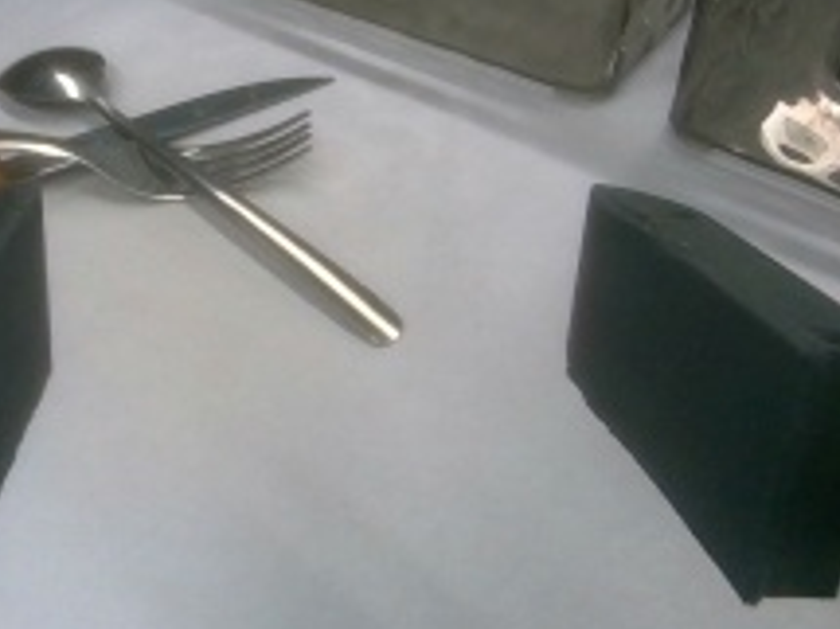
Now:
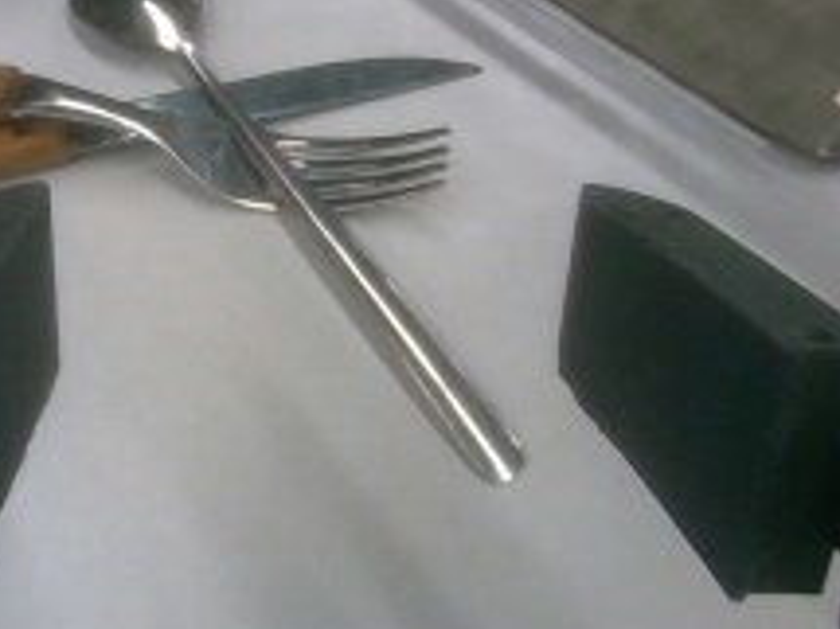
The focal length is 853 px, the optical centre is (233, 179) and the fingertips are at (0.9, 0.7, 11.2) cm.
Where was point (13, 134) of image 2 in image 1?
out of view
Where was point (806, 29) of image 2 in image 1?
out of view
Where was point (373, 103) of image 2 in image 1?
[252, 114]
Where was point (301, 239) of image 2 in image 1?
[209, 214]
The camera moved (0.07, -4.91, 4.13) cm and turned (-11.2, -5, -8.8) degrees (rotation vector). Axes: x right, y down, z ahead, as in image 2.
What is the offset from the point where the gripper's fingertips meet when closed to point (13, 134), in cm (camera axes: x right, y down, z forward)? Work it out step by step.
In image 1: out of view, so can't triangulate
Depth ≈ 20.8 cm
Right of the camera = (x − centre x) × depth ÷ focal length = (13 − 233) × 20.8 ÷ 853 = -5.4 cm
Down from the camera = (y − centre y) × depth ÷ focal length = (134 − 179) × 20.8 ÷ 853 = -1.1 cm
Offset = (right, down, depth) − fingertips = (-5.4, -1.1, 20.8) − (0.9, 0.7, 11.2) = (-6.3, -1.8, 9.6) cm
Between the fingers? no
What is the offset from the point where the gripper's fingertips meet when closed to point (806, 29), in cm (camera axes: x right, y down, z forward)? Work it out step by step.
In image 1: out of view, so can't triangulate
Depth ≈ 17.3 cm
Right of the camera ≈ 11.8 cm
Down from the camera ≈ -3.1 cm
Offset = (right, down, depth) − fingertips = (11.8, -3.1, 17.3) − (0.9, 0.7, 11.2) = (10.9, -3.8, 6.1) cm
Between the fingers? no
